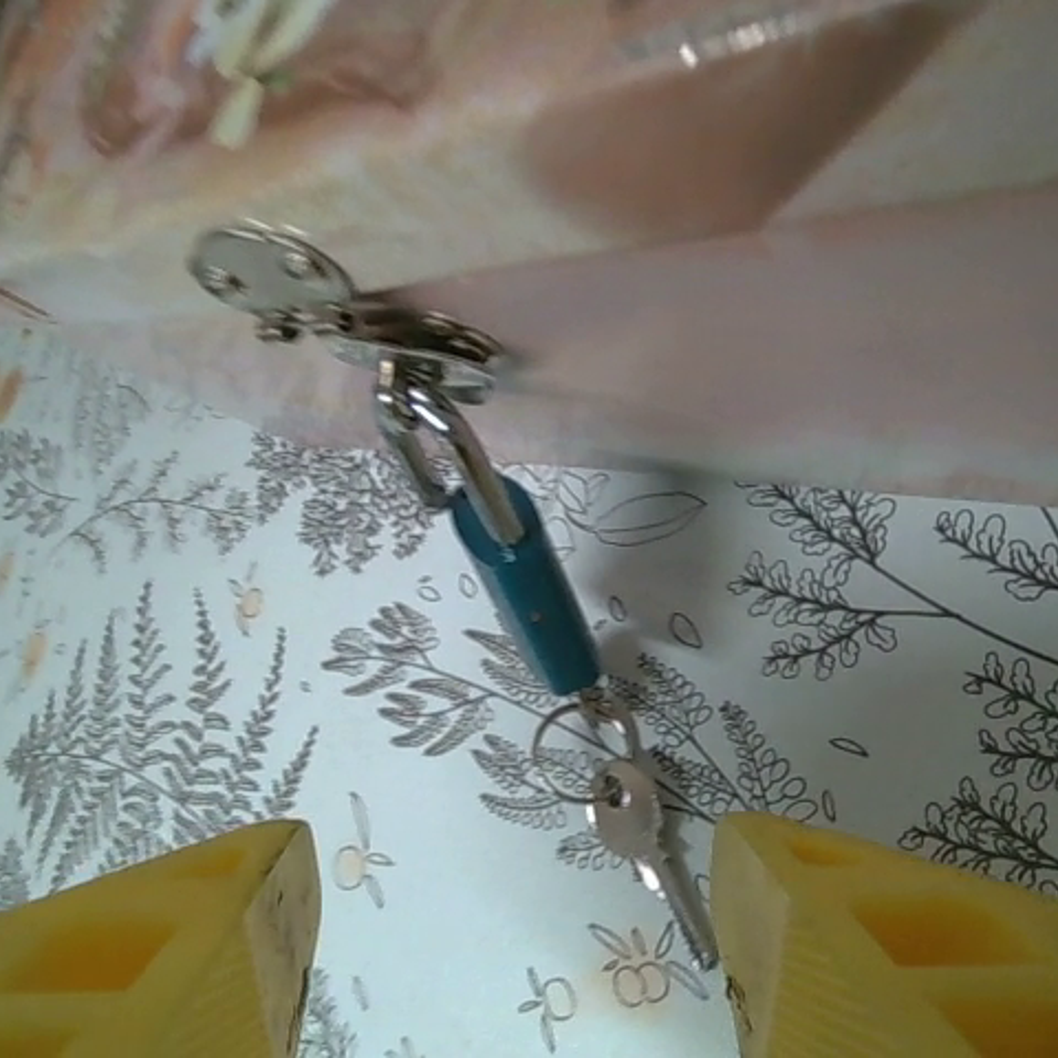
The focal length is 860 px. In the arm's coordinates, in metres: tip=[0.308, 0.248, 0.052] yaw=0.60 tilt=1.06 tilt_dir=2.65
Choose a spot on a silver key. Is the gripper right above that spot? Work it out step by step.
Silver key: at (651, 856)
Where the gripper would land: (689, 870)
Error right in the image ~ -0.006 m
Error up in the image ~ 0.003 m
Image right, in the arm's axes = (cos(yaw), sin(yaw)) = (cos(0.60), sin(0.60)) = (0.825, 0.565)
Image up, in the arm's axes = (-sin(yaw), cos(yaw)) = (-0.565, 0.825)
Move = error right * image right + error up * image up = -0.006 * (0.825, 0.565) + 0.003 * (-0.565, 0.825) = (-0.007, -0.001) m
New position = tip + move = (0.308, 0.248) + (-0.007, -0.001) = (0.301, 0.247) m
Length of the move = sqrt((-0.007)**2 + (-0.001)**2) = 0.007 m
Lined up (within 0.02 m)? 0.007 < 0.02, so yes
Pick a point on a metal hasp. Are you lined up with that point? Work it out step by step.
Metal hasp: at (333, 309)
Where the gripper would land: (689, 870)
Error right in the image ~ 0.004 m
Error up in the image ~ 0.053 m
Image right, in the arm's axes = (cos(yaw), sin(yaw)) = (cos(0.60), sin(0.60)) = (0.825, 0.565)
Image up, in the arm's axes = (-sin(yaw), cos(yaw)) = (-0.565, 0.825)
Move = error right * image right + error up * image up = 0.004 * (0.825, 0.565) + 0.053 * (-0.565, 0.825) = (-0.027, 0.046) m
New position = tip + move = (0.308, 0.248) + (-0.027, 0.046) = (0.281, 0.294) m
Length of the move = sqrt((-0.027)**2 + 0.046**2) = 0.053 m
Lined up (within 0.02 m)? 0.053 >= 0.02, so no
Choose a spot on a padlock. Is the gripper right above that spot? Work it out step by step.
Padlock: at (510, 583)
Where the gripper would land: (689, 870)
Error right in the image ~ -0.003 m
Error up in the image ~ 0.034 m
Image right, in the arm's axes = (cos(yaw), sin(yaw)) = (cos(0.60), sin(0.60)) = (0.825, 0.565)
Image up, in the arm's axes = (-sin(yaw), cos(yaw)) = (-0.565, 0.825)
Move = error right * image right + error up * image up = -0.003 * (0.825, 0.565) + 0.034 * (-0.565, 0.825) = (-0.022, 0.026) m
New position = tip + move = (0.308, 0.248) + (-0.022, 0.026) = (0.286, 0.274) m
Length of the move = sqrt((-0.022)**2 + 0.026**2) = 0.034 m
Lined up (within 0.02 m)? 0.034 >= 0.02, so no
